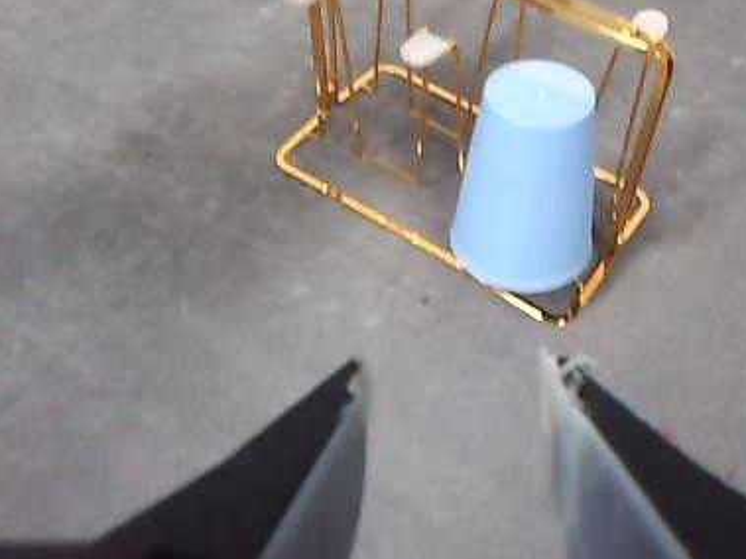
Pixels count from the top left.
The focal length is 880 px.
(1) How long is the blue cup at (520,237) please?
Solution: 0.124 metres
(2) the depth at the blue cup at (520,237)?
Solution: 0.464 metres
(3) What's the blue cup at (520,237)'s width?
Solution: 0.067 metres
